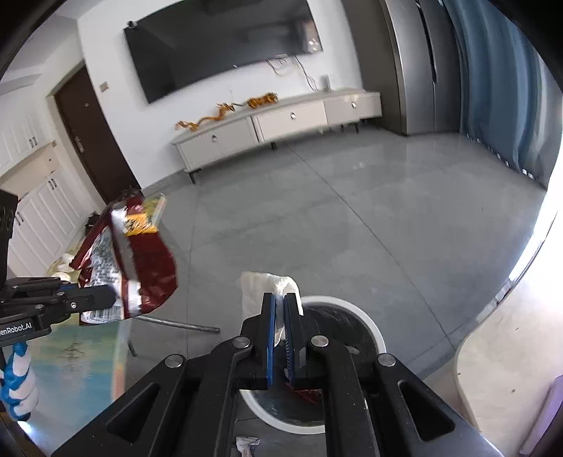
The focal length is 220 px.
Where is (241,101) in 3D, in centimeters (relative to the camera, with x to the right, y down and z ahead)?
(-31.2, -123.3, 154.2)

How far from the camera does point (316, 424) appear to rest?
241 millimetres

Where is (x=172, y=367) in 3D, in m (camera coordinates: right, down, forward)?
(-0.038, 0.044, 0.063)

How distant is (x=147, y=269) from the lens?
147 millimetres

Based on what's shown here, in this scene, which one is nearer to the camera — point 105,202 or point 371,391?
point 371,391

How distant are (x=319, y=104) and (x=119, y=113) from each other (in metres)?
1.754

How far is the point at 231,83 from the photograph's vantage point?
4.627 ft

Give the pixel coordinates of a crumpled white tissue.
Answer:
(264, 281)

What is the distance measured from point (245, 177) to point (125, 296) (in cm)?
143.5

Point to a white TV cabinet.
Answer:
[282, 123]

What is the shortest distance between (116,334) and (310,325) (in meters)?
0.234

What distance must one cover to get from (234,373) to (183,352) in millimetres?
716

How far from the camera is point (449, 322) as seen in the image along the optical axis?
1.597 feet

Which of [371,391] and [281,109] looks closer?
[371,391]

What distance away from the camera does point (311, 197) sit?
3.592ft

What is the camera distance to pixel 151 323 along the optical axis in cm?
74.5

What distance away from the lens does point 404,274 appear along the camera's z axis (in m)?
0.656

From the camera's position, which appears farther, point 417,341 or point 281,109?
point 281,109

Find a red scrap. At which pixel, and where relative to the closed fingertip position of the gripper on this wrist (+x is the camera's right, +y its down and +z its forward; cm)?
(310, 394), offset (6.9, 28.9, 25.9)

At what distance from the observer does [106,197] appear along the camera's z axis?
223.9cm
